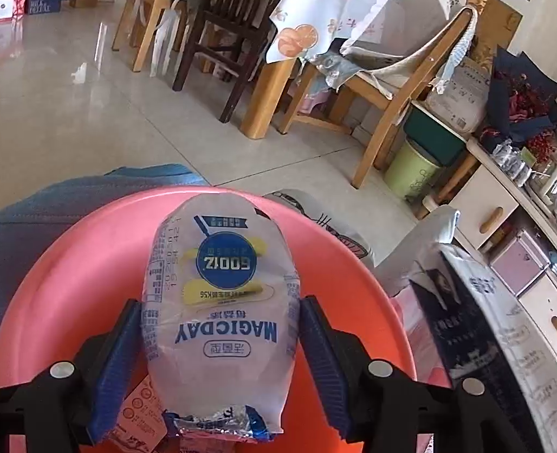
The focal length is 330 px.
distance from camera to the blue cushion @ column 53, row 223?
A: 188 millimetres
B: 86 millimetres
A

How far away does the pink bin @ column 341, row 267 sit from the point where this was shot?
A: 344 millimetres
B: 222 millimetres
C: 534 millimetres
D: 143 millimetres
B

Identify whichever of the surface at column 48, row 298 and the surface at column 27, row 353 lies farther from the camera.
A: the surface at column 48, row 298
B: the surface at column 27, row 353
A

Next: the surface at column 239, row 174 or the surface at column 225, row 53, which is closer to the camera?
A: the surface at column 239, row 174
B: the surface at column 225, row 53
A

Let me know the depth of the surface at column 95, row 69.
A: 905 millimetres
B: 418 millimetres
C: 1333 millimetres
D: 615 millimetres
C

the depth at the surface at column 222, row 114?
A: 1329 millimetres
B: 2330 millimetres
A

